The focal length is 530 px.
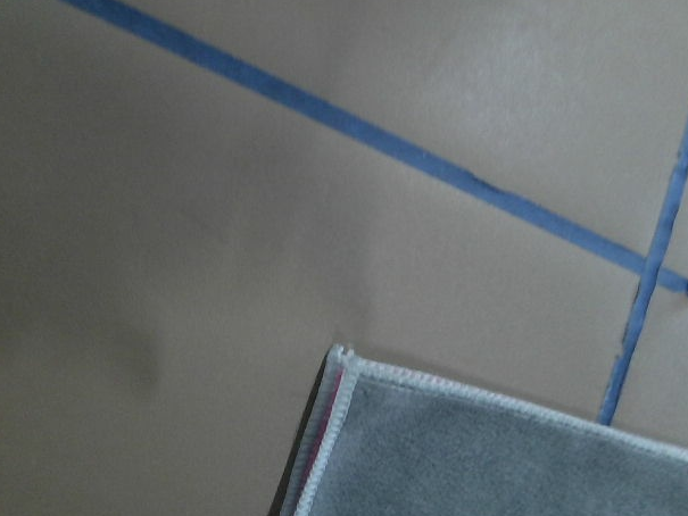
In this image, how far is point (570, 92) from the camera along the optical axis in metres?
0.259

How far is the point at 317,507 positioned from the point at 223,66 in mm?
186

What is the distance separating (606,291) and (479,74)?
4.86 inches

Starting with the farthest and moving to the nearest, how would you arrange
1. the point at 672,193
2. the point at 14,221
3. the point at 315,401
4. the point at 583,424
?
the point at 672,193 → the point at 583,424 → the point at 315,401 → the point at 14,221

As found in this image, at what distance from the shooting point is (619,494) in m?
0.255

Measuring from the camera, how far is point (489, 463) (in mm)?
238

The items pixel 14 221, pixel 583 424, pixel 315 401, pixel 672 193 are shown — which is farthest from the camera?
pixel 672 193

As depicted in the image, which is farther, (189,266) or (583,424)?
(583,424)

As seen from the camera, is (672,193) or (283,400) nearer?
(283,400)

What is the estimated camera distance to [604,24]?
10.47 inches

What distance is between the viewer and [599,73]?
10.41 inches

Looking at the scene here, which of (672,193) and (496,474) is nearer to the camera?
(496,474)

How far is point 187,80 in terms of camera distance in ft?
0.703

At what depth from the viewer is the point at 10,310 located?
0.196 meters

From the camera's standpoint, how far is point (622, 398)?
26.1 cm

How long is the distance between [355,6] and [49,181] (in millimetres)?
146

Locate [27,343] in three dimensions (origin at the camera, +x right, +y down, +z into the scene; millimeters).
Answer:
(-117, 32, 197)

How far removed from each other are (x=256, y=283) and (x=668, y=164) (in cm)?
22.0

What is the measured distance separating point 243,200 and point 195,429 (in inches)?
3.69

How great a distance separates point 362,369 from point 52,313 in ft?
0.403

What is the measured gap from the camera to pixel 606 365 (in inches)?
10.21

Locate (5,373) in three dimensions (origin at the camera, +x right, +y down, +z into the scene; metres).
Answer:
(-0.124, 0.042, 0.195)

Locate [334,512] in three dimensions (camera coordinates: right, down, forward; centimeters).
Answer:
(-0.4, 10.6, 22.1)
